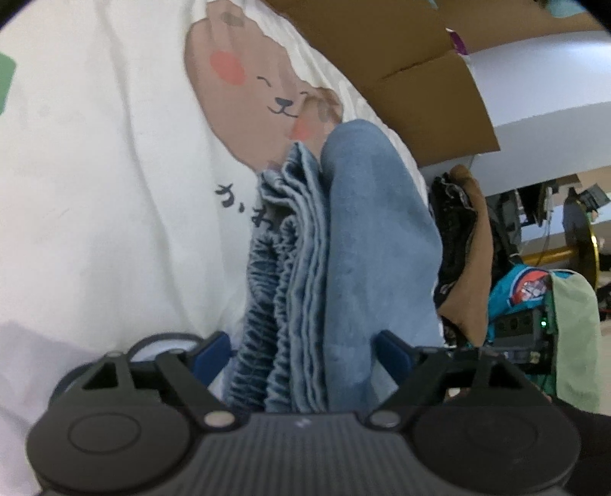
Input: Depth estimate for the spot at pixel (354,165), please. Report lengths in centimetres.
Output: ~15.2 cm
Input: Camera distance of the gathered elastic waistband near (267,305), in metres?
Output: ~0.148 m
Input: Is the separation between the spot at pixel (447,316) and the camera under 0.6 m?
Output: yep
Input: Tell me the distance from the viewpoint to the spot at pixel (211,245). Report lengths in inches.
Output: ~5.7 in
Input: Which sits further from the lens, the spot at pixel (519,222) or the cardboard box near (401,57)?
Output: the spot at pixel (519,222)
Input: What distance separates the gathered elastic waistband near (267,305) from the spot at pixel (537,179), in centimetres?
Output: ~71.1 cm
